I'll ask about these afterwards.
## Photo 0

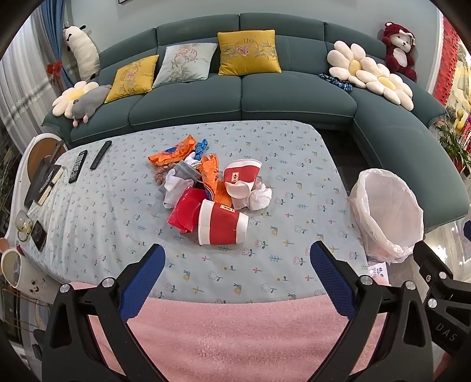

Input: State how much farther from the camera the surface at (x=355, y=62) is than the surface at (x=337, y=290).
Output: 876 mm
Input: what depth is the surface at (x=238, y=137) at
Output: 538 mm
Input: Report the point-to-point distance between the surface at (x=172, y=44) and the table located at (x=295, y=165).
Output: 1473 mm
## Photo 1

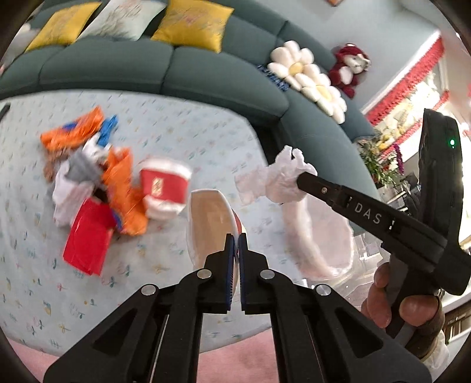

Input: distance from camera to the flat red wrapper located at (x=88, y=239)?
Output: 153 mm
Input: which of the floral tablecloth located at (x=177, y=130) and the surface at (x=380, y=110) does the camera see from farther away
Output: The surface at (x=380, y=110)
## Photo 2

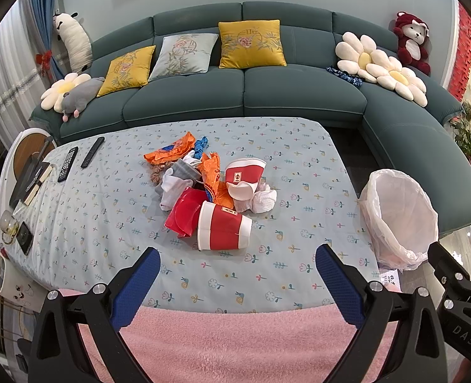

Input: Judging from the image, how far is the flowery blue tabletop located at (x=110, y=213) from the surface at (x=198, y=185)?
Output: 235 mm
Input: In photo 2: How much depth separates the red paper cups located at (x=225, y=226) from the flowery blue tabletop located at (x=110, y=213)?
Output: 86 mm
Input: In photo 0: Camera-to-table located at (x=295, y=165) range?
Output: 452 mm
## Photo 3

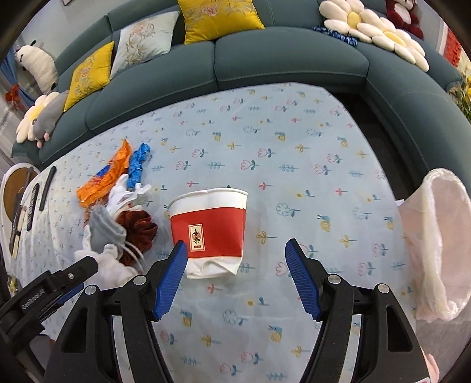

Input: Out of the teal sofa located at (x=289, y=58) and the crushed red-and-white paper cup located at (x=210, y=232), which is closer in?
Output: The crushed red-and-white paper cup
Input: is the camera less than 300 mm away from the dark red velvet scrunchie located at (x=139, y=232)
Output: Yes
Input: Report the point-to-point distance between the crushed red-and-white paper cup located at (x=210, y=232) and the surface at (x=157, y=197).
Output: 116 mm
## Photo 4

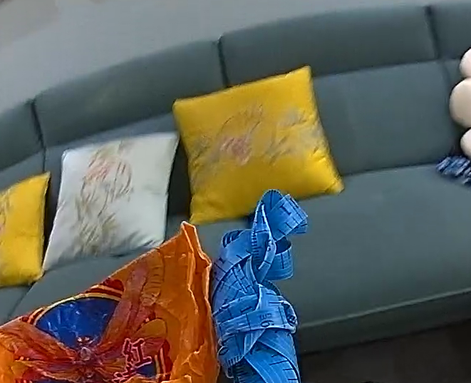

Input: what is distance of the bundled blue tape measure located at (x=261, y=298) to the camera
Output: 118 mm
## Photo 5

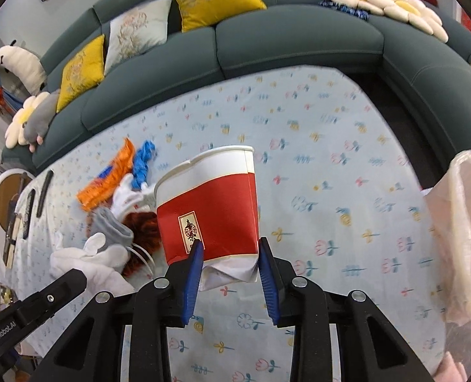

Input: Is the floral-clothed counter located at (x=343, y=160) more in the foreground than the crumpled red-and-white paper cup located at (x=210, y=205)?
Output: No
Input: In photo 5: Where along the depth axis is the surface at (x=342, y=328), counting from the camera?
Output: 60 mm
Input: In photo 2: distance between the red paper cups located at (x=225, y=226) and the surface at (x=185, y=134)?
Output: 339 mm
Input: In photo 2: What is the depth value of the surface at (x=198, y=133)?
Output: 563 mm
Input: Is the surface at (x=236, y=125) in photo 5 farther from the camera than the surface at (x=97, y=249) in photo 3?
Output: Yes
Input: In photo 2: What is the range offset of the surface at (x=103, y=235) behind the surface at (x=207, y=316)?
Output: 114 mm
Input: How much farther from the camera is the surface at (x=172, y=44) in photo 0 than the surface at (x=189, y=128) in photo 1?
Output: 674 mm
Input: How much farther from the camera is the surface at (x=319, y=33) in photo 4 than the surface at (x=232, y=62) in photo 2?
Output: 334 mm
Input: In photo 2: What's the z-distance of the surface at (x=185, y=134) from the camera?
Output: 536 mm
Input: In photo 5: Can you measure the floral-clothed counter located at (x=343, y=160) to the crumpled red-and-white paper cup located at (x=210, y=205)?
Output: 177 mm
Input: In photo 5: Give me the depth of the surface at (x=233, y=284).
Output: 186 mm
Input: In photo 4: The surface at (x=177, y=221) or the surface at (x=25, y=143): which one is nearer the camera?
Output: The surface at (x=177, y=221)
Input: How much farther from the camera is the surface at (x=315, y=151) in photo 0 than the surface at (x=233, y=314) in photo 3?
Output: 317 mm
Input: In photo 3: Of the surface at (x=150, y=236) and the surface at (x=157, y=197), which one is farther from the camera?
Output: The surface at (x=157, y=197)
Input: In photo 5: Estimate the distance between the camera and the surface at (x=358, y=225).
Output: 179 mm
